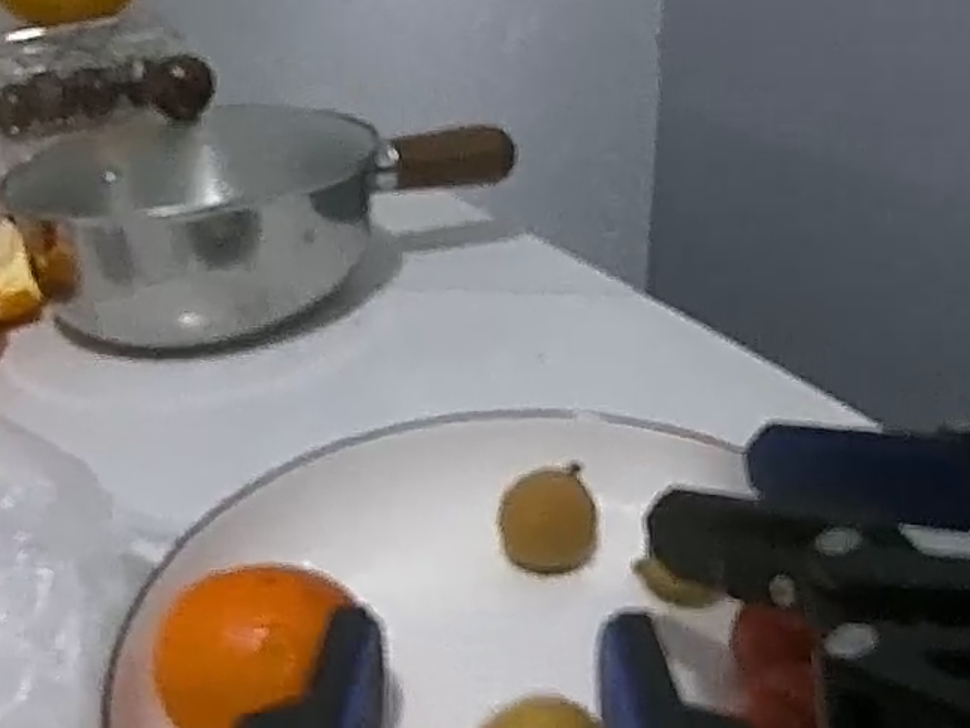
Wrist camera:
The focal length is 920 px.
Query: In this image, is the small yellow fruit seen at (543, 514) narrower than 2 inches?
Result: yep
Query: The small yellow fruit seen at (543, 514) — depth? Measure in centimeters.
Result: 22.3 centimeters
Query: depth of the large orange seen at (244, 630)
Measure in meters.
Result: 0.158 meters
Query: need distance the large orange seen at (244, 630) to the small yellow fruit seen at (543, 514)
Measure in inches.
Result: 3.5 inches
